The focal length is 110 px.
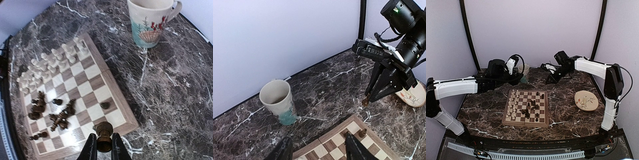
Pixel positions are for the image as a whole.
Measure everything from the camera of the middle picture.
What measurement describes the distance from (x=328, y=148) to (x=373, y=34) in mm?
741

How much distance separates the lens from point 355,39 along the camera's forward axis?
29.63 inches

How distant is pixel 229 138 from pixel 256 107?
0.594 ft

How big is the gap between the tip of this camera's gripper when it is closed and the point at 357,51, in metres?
0.14

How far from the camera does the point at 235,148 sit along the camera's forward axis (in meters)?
0.29

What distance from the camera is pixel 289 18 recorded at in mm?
418

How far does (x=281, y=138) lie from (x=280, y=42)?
375mm

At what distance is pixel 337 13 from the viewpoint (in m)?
0.54

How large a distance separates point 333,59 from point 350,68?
0.12 m

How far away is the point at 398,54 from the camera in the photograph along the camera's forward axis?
0.519ft

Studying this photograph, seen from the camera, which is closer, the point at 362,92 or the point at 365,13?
the point at 362,92

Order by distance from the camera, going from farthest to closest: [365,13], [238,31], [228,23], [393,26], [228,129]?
[365,13] → [228,129] → [238,31] → [228,23] → [393,26]

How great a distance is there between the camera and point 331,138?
296mm

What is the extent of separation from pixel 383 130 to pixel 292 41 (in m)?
0.51

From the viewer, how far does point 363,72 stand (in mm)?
534

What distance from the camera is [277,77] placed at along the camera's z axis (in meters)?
0.54

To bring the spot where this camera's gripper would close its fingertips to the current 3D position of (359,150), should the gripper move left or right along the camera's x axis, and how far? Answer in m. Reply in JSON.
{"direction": "right", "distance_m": 0.026}

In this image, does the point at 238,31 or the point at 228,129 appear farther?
the point at 228,129

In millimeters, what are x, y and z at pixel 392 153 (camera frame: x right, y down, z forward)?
(216, 210, 230)

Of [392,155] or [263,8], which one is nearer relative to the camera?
[392,155]

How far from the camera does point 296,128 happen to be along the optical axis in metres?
0.35

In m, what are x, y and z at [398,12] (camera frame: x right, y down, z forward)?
(0.149, -0.123, 0.144)

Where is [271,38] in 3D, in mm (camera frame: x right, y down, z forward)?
(-185, -170, 420)

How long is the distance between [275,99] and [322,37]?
0.40 m

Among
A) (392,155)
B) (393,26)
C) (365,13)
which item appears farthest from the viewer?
(365,13)

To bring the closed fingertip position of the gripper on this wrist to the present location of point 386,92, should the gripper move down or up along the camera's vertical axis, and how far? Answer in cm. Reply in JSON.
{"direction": "up", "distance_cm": 2.9}

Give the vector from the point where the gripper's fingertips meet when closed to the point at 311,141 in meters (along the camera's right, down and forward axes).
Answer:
(-0.019, 0.134, 0.225)
